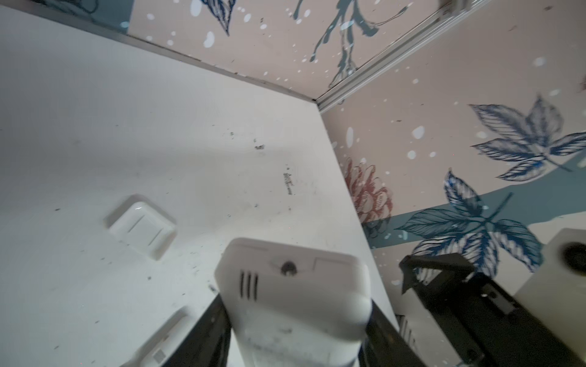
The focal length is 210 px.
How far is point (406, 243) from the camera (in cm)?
64.5
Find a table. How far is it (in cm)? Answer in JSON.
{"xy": [183, 135], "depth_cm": 29.3}
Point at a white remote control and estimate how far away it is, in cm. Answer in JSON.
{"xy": [291, 286], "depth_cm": 6.3}
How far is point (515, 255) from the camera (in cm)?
50.1
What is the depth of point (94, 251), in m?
0.189
